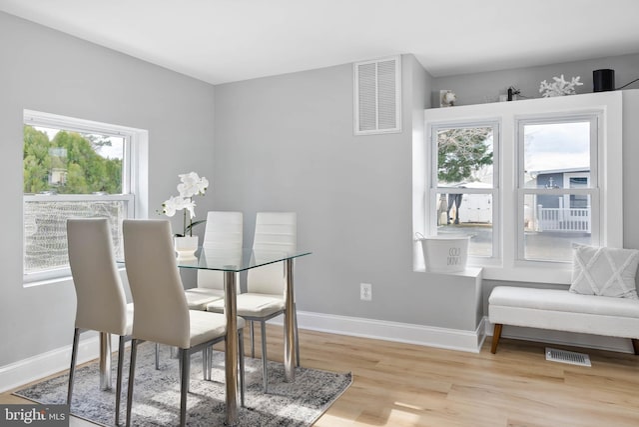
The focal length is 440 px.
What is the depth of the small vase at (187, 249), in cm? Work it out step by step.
Opposite edges: (174, 247), (198, 247)
Actual size ≈ 15.8 cm
Apparent size = 198 - 174 = 24 px
Distance = focal length × actual size / apparent size = 440 × 15.8 / 24 = 289.7 cm
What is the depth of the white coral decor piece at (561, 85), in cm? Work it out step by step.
Opposite edges: (539, 87), (583, 83)
Actual size ≈ 37.6 cm
Apparent size = √((583 - 539)² + (87 - 83)²) = 44 px
Distance = focal length × actual size / apparent size = 440 × 37.6 / 44 = 376.0 cm
